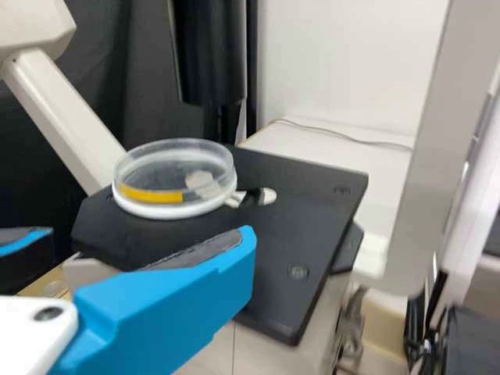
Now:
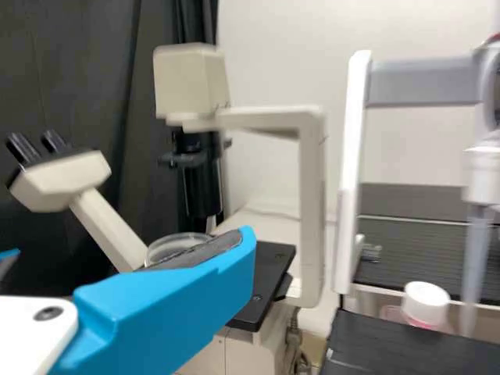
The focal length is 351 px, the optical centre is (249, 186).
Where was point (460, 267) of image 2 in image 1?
out of view
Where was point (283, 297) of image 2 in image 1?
[348, 269]
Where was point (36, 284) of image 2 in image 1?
[22, 189]
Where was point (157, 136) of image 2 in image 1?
hidden
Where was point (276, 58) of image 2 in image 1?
out of view
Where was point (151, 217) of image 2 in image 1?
[168, 122]
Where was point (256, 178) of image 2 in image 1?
[301, 83]
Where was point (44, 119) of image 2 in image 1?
out of view
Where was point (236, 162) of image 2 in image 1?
[277, 59]
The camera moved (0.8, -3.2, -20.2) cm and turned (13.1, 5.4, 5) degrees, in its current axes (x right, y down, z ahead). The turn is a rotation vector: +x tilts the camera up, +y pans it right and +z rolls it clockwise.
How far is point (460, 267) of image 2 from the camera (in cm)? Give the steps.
Match in image 1: out of view, so can't triangulate
Depth by eye ~ 49.3 cm
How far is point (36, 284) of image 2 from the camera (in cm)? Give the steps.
Match in image 1: (22, 189)
Lens distortion: small
Without the rotation = (22, 189) rotated by (-13.1, -5.4, -5) degrees = (-33, 298)
Disparity in x = -33 - 36 = -69 px
Pixels from centre = -33 - 249 = -282 px
Depth = (focal length * move right - pixels from centre * move ahead) / disparity = (351 * 0.8 - (-282) * (-20.2)) / (-69) = (280.8 - 5696.4) / (-69) = -5415.6 / (-69) = 78.5 cm
